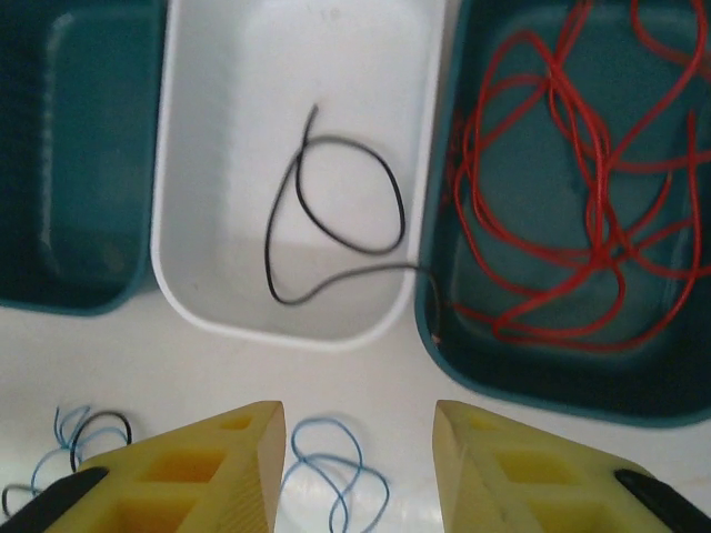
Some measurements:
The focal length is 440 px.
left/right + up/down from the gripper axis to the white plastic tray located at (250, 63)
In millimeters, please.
78 mm to the left, then 62 mm up
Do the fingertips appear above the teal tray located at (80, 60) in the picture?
no
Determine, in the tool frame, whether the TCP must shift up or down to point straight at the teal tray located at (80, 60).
up
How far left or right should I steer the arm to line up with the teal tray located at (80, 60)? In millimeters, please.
224 mm to the left
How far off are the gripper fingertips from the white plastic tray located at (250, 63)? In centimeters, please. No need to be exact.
29 cm
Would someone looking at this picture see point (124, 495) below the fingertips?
yes
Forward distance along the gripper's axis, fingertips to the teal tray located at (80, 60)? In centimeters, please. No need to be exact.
31 cm
